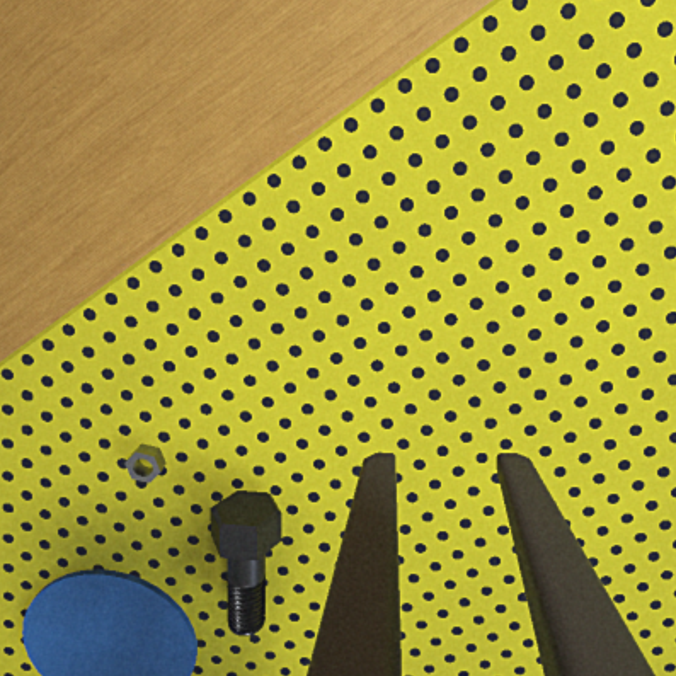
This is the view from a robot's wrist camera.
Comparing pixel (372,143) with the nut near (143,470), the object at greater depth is the nut near (143,470).
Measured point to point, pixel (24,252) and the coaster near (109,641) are 91 cm apart.
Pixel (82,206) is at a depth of 114 cm.
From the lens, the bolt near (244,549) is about 35 cm away.
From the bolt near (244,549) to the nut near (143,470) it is 7 cm.
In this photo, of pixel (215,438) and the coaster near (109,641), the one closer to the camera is pixel (215,438).
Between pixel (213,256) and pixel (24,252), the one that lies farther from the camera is pixel (24,252).
